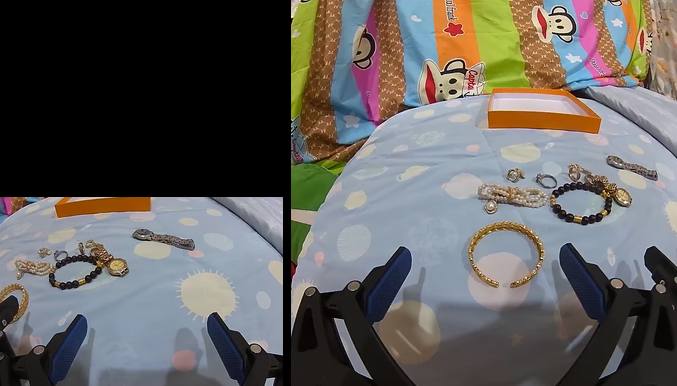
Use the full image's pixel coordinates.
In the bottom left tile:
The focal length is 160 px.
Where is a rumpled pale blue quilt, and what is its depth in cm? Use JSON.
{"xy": [275, 215], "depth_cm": 26.4}
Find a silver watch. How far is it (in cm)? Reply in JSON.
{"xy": [163, 239], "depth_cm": 22.1}
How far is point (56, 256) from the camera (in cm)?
20.2
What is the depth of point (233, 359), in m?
0.07
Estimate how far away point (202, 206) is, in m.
0.33
